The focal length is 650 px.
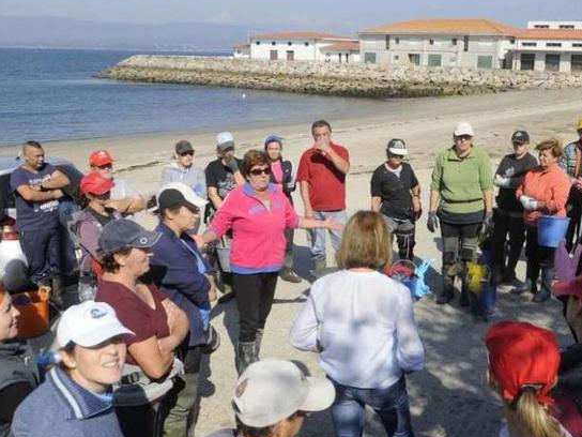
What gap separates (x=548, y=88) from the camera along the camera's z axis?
58.8 metres

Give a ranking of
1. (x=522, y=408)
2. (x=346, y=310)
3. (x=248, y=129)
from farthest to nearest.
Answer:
1. (x=248, y=129)
2. (x=346, y=310)
3. (x=522, y=408)

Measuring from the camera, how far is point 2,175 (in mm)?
8585

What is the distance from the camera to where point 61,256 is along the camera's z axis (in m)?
7.49

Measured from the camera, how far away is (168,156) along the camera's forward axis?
21.7 meters

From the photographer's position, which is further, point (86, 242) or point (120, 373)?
point (86, 242)

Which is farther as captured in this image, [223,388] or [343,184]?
[343,184]

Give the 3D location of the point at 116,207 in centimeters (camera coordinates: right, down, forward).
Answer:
(-171, -11, 661)

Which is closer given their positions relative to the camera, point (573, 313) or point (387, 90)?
point (573, 313)

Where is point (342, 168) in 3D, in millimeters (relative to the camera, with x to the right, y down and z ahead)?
(617, -588, 7721)

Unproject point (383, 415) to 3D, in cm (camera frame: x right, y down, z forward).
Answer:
(51, 108, 353)

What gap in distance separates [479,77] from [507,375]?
68074 mm

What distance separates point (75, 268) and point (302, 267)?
2.87 metres

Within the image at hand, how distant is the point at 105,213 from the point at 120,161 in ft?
50.3

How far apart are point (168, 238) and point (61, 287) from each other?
3725 millimetres

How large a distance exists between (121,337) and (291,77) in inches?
3003

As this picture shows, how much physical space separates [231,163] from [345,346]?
492 cm

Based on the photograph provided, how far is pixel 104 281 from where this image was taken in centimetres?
363

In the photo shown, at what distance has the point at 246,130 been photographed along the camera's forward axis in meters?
33.7

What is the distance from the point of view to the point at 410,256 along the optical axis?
7.71 meters

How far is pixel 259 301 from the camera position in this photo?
5300mm

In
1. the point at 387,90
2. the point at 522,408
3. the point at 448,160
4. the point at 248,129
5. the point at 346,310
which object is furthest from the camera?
the point at 387,90

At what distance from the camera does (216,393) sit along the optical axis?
5496 millimetres
